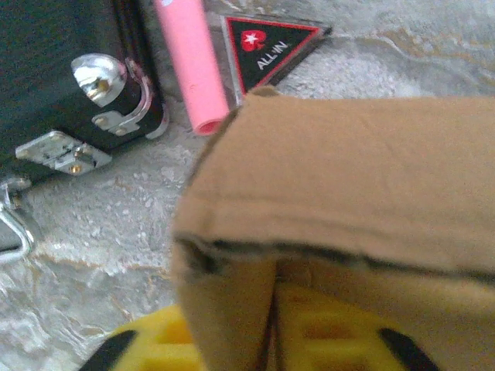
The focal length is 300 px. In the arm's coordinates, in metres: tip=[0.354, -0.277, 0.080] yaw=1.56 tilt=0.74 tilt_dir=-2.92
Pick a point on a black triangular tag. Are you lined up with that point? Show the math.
Black triangular tag: pixel (271, 42)
Spot straight below the gripper: (281, 288)
Gap right in the picture ≈ 0.000 m
Gap up in the picture ≈ 0.134 m
Picture right, in the arm's axes = (cos(yaw), sin(yaw)) = (cos(1.56), sin(1.56)) = (0.011, 1.000)
Picture up, in the arm's axes = (-sin(yaw), cos(yaw)) = (-1.000, 0.011)
Move = gap right × picture right + gap up × picture up = 0.000 × (0.011, 1.000) + 0.134 × (-1.000, 0.011) = (-0.134, 0.001) m
Goal = tip + move = (0.354, -0.277) + (-0.134, 0.001) = (0.220, -0.276) m
Distance to move = √((-0.134)² + 0.001²) = 0.134 m
Lined up (within 0.02 m)? 0.134 ≥ 0.02, so no
